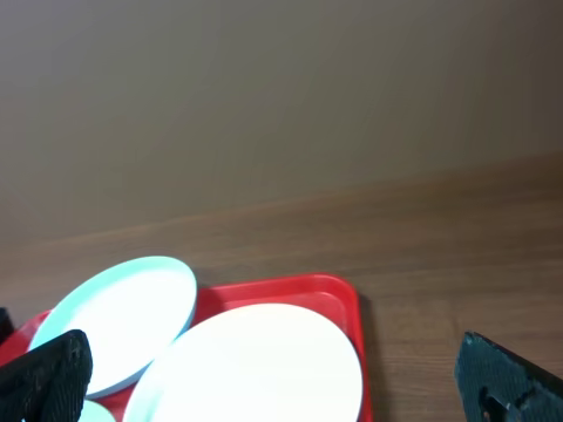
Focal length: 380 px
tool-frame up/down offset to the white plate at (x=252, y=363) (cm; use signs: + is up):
-18.9
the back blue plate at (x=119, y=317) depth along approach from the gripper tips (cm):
27.4
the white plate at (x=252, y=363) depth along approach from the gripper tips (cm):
17.3
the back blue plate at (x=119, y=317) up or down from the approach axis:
down
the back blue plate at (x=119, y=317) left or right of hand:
left
